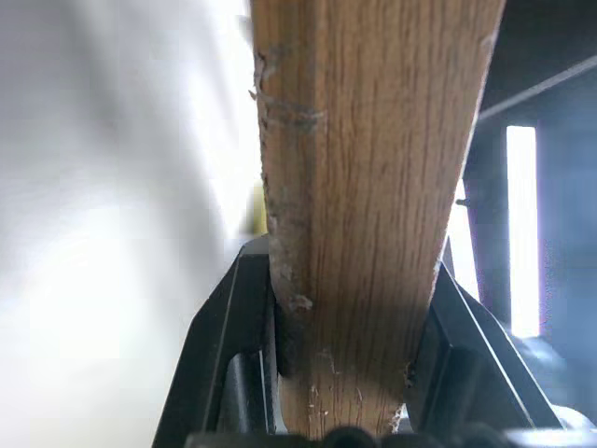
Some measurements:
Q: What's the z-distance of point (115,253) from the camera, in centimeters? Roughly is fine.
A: 17
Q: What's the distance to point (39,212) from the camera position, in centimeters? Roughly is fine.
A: 13
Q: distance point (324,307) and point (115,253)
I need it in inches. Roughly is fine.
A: 6
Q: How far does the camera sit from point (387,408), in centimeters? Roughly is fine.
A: 8
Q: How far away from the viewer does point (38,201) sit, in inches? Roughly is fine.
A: 5
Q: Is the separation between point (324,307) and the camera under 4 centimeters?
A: No
